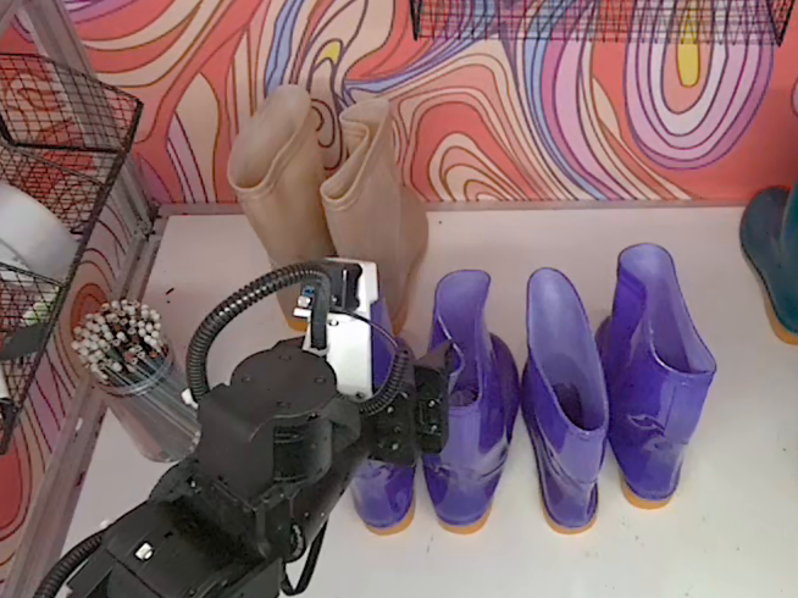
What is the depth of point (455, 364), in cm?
74.4
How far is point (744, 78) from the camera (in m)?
1.129
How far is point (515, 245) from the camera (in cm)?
117.8
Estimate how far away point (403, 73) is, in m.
1.111
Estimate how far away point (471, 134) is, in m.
1.182
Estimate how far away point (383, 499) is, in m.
0.884
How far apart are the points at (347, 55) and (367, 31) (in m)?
0.050
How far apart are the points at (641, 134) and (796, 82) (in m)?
0.205
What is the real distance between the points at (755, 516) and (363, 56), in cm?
70.2
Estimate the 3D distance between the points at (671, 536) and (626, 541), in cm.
4.7
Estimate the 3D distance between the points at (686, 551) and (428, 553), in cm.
26.6
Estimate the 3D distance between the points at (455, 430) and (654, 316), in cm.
23.4
